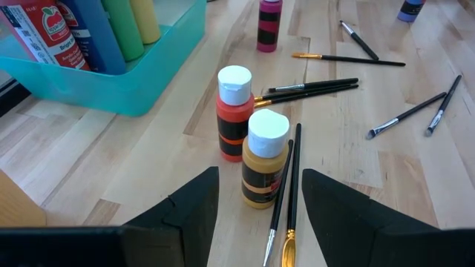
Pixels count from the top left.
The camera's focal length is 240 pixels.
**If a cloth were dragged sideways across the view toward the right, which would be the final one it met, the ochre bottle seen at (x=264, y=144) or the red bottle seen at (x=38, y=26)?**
the ochre bottle

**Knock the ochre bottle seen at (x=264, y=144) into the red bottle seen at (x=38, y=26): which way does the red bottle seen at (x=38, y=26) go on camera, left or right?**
left

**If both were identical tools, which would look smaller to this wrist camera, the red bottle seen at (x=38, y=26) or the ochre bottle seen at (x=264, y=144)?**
the red bottle

